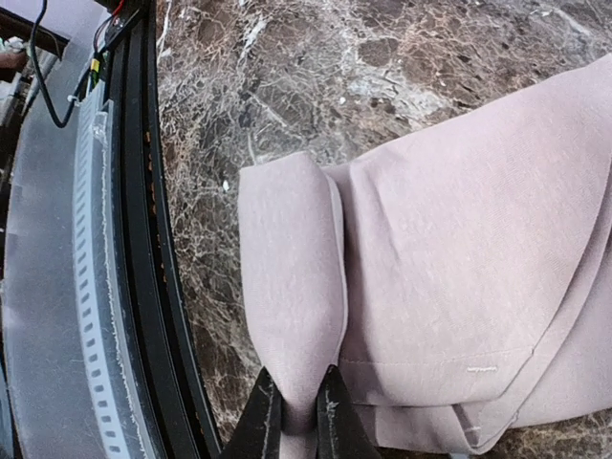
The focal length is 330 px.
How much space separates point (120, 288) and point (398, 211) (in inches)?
6.59

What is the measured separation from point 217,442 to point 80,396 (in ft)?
0.499

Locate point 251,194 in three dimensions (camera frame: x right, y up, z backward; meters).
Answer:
(-0.013, 0.010, -0.097)

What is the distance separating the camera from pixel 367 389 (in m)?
0.088

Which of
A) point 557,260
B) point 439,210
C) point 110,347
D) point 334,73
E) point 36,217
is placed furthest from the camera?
point 36,217

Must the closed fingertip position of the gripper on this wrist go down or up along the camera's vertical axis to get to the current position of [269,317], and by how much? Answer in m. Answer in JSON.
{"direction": "up", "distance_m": 0.029}

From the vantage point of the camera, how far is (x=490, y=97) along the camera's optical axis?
3.61 inches

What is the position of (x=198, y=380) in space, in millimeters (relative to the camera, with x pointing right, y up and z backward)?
(-46, -69, -136)

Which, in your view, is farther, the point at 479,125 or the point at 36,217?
the point at 36,217

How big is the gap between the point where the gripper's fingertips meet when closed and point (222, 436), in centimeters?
6.1

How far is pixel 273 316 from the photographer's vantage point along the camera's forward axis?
0.084 meters

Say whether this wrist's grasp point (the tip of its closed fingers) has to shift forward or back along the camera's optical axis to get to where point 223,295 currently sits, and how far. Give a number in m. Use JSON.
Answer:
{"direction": "forward", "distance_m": 0.042}

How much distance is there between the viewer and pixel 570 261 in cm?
6.2

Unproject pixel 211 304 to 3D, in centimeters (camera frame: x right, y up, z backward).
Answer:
(-3.8, -3.3, -13.9)

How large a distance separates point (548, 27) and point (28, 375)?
0.544m

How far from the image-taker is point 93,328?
0.189m

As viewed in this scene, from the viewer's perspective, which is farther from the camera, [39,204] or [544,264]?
[39,204]

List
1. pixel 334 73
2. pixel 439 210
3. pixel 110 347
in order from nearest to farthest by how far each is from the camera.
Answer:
pixel 439 210 → pixel 334 73 → pixel 110 347

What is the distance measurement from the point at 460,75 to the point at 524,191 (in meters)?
0.052

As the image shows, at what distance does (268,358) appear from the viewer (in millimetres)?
81

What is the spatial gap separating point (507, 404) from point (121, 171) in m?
0.242

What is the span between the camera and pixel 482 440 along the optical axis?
69mm

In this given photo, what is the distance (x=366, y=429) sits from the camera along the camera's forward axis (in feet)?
0.288

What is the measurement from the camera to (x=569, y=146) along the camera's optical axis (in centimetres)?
6.5

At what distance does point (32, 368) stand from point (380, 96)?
0.439 m

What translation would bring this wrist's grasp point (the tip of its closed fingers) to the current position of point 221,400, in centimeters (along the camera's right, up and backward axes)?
(-3.4, -2.3, -3.4)

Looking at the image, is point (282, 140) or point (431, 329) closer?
point (431, 329)
